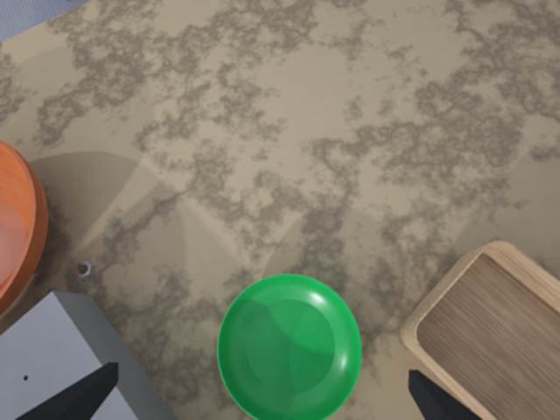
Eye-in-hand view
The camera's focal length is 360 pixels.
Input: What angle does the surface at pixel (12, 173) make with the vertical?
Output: roughly 50 deg
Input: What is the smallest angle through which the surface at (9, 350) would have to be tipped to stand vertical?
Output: roughly 90 deg
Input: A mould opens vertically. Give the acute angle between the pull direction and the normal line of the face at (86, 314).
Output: roughly 90 deg
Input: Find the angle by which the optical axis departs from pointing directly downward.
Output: roughly 18 deg
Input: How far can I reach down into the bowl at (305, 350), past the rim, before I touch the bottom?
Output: roughly 3 cm
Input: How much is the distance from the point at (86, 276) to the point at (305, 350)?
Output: roughly 24 cm
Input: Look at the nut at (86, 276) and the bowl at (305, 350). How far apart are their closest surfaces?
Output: roughly 16 cm
